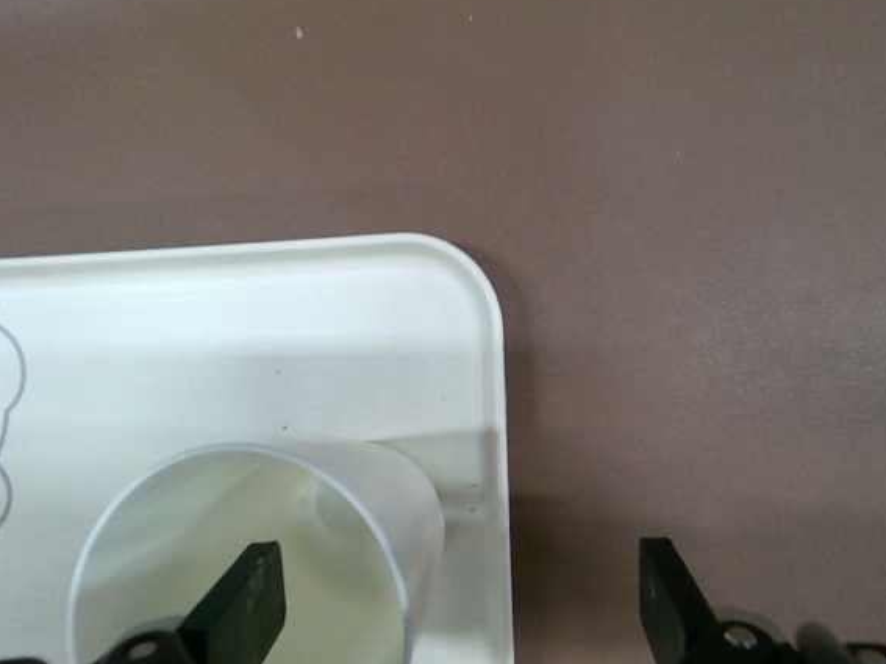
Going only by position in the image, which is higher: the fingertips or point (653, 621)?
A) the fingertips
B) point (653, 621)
A)
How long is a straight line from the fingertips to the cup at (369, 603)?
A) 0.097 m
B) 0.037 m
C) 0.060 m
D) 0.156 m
C)
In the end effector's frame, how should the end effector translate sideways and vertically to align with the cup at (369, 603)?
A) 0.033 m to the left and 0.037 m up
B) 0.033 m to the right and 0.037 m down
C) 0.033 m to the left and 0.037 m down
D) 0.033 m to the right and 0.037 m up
C)
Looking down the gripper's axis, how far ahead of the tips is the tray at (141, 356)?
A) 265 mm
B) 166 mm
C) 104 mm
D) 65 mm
D)
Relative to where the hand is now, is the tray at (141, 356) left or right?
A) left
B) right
A)
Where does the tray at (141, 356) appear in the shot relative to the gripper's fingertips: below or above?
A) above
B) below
A)
